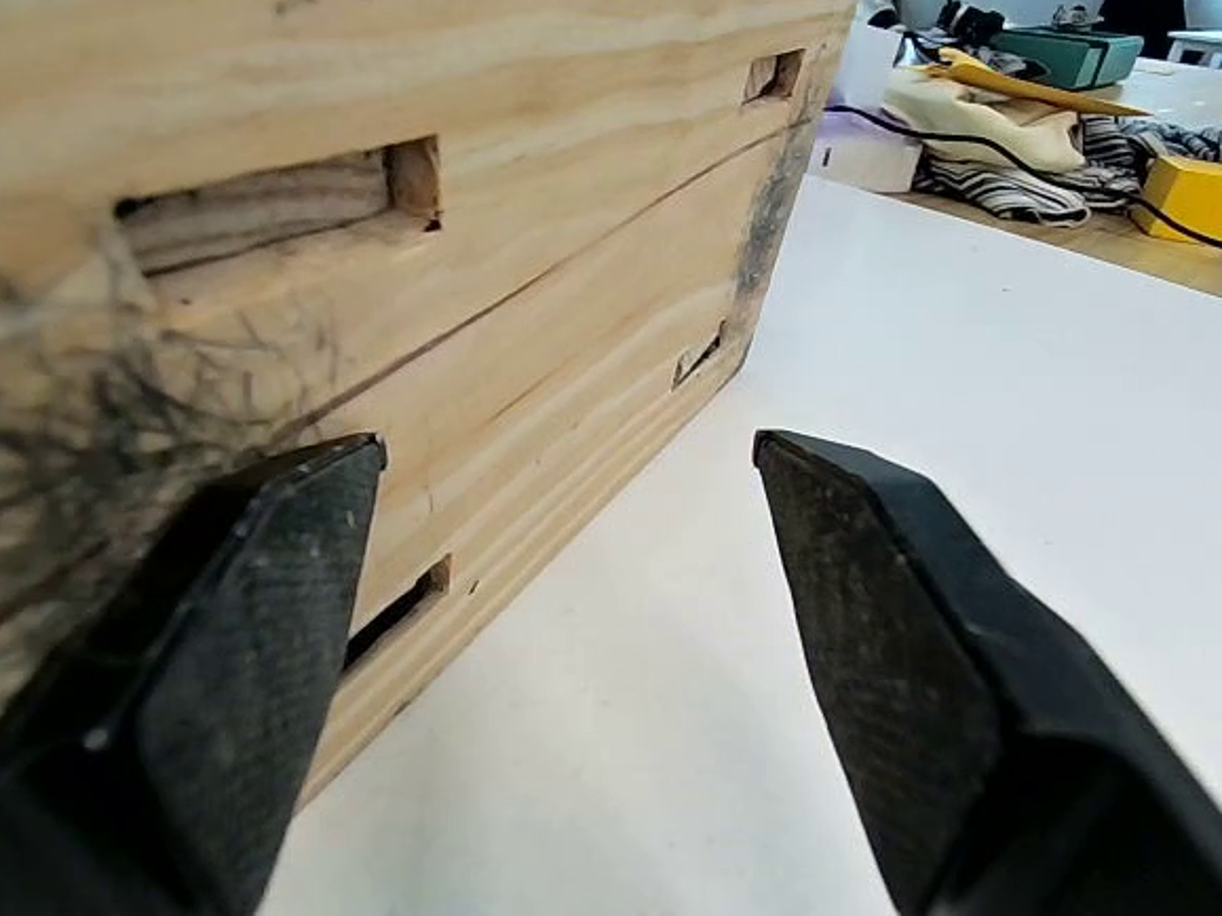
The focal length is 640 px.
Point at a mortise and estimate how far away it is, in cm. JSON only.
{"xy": [216, 220], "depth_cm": 7.0}
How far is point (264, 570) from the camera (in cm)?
6.8
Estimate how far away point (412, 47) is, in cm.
7.8
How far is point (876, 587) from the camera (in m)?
0.07
